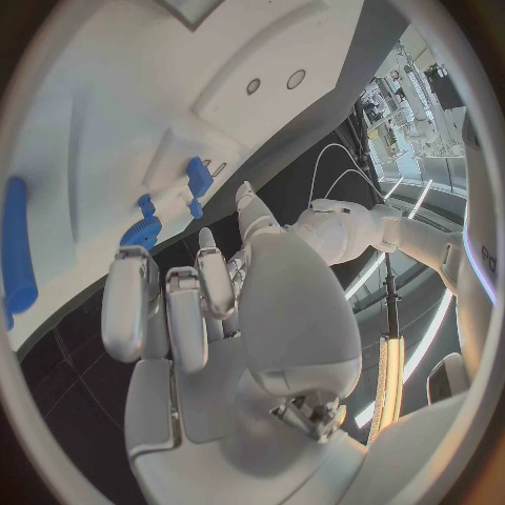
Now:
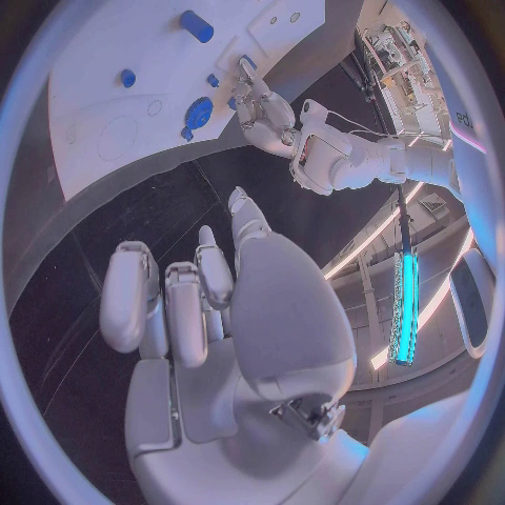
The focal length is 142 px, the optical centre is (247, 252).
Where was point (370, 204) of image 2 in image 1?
[354, 266]
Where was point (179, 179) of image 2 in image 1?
hidden
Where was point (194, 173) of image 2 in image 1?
hidden
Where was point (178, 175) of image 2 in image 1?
hidden
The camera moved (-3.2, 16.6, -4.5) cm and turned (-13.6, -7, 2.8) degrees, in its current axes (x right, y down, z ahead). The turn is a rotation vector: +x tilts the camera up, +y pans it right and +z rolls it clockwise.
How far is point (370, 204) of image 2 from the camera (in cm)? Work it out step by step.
Same point in image 1: (354, 266)
Lens distortion: too large to triangulate
Estimated depth ≈ 99.2 cm
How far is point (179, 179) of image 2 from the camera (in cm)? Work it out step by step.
Same point in image 1: hidden, so can't triangulate
Estimated depth ≈ 78.2 cm
